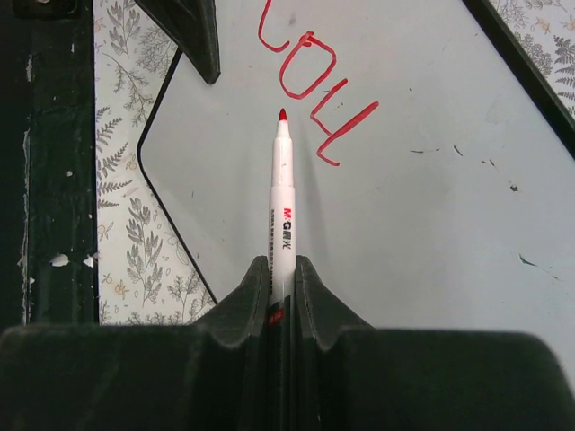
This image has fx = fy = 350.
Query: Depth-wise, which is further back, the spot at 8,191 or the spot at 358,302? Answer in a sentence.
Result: The spot at 8,191 is the farther one.
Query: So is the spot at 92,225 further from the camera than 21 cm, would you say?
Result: yep
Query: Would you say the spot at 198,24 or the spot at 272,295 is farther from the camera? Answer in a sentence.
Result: It would be the spot at 198,24.
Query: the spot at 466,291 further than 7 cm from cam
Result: yep
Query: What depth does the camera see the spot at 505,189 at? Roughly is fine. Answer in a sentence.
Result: Its depth is about 14 cm.
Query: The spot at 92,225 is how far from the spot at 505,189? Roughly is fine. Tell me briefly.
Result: Best guess: 36 cm.
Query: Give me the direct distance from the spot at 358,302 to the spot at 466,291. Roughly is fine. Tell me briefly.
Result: Somewhere around 6 cm.
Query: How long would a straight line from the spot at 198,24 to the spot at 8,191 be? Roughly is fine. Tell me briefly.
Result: About 29 cm apart.
